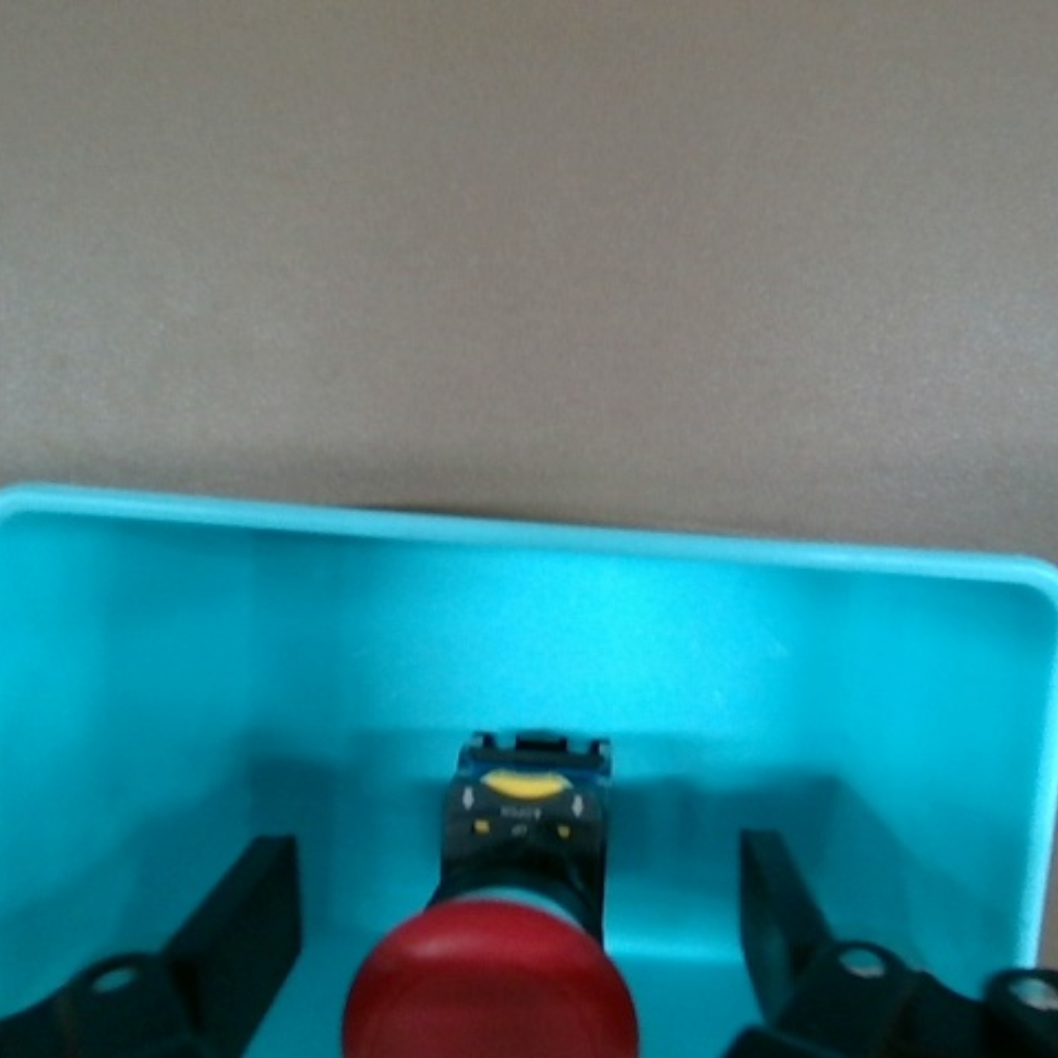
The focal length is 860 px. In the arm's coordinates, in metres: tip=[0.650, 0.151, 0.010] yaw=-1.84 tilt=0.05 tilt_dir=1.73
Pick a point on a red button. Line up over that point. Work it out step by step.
Red button: pixel (490, 995)
Spot straight below the gripper: (532, 815)
Gap right in the picture ~ 0.003 m
Gap up in the picture ~ 0.012 m (as if seen from straight overhead; perspective puts the point's pixel below the landing spot)
Picture right, in the arm's axes = (cos(yaw), sin(yaw)) = (cos(-1.84), sin(-1.84)) = (-0.266, -0.964)
Picture up, in the arm's axes = (-sin(yaw), cos(yaw)) = (0.964, -0.266)
Move = gap right * picture right + gap up * picture up = 0.003 * (-0.266, -0.964) + 0.012 * (0.964, -0.266) = (0.011, -0.006) m
Goal = tip + move = (0.650, 0.151) + (0.011, -0.006) = (0.661, 0.145) m
Distance to move = sqrt(0.011**2 + (-0.006)**2) = 0.013 m
Lined up before moving (within 0.02 m)? 0.013 < 0.02, so yes
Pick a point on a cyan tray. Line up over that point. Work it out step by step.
Cyan tray: pixel (109, 660)
Spot straight below the gripper: (532, 815)
Gap right in the picture ~ -0.062 m
Gap up in the picture ~ 0.046 m
Picture right, in the arm's axes = (cos(yaw), sin(yaw)) = (cos(-1.84), sin(-1.84)) = (-0.266, -0.964)
Picture up, in the arm's axes = (-sin(yaw), cos(yaw)) = (0.964, -0.266)
Move = gap right * picture right + gap up * picture up = -0.062 * (-0.266, -0.964) + 0.046 * (0.964, -0.266) = (0.061, 0.048) m
Goal = tip + move = (0.650, 0.151) + (0.061, 0.048) = (0.711, 0.199) m
Distance to move = sqrt(0.061**2 + 0.048**2) = 0.078 m
Lined up before moving (within 0.02 m)? 0.078 >= 0.02, so no
